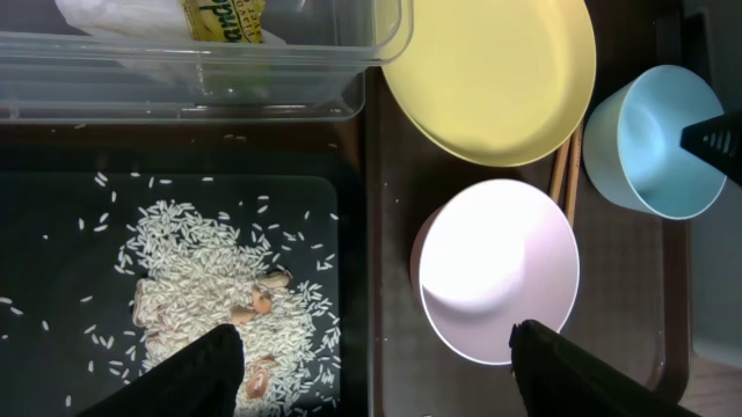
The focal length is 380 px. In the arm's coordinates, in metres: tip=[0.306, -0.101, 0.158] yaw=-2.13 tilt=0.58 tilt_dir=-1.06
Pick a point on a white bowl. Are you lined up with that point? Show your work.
White bowl: at (499, 271)
Going straight down, the gripper lands at: (298, 270)
Error right in the image ~ 0.152 m
Error up in the image ~ -0.005 m
Image right, in the arm's axes = (cos(yaw), sin(yaw)) = (cos(-2.13), sin(-2.13)) = (-0.531, -0.848)
Image up, in the arm's axes = (-sin(yaw), cos(yaw)) = (0.848, -0.531)
Move = error right * image right + error up * image up = 0.152 * (-0.531, -0.848) + (-0.005) * (0.848, -0.531) = (-0.085, -0.126) m
Target = tip + move = (0.306, -0.101) + (-0.085, -0.126) = (0.221, -0.227) m
Distance to move = sqrt((-0.085)**2 + (-0.126)**2) = 0.152 m
Lined up (within 0.02 m)? 0.152 >= 0.02, so no
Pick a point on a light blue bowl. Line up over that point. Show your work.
Light blue bowl: at (647, 175)
Going straight down, the gripper lands at: (298, 270)
Error right in the image ~ 0.300 m
Error up in the image ~ 0.075 m
Image right, in the arm's axes = (cos(yaw), sin(yaw)) = (cos(-2.13), sin(-2.13)) = (-0.531, -0.848)
Image up, in the arm's axes = (-sin(yaw), cos(yaw)) = (0.848, -0.531)
Move = error right * image right + error up * image up = 0.300 * (-0.531, -0.848) + 0.075 * (0.848, -0.531) = (-0.096, -0.294) m
Target = tip + move = (0.306, -0.101) + (-0.096, -0.294) = (0.210, -0.395) m
Distance to move = sqrt((-0.096)**2 + (-0.294)**2) = 0.309 m
Lined up before the move (within 0.02 m)? 0.309 >= 0.02, so no
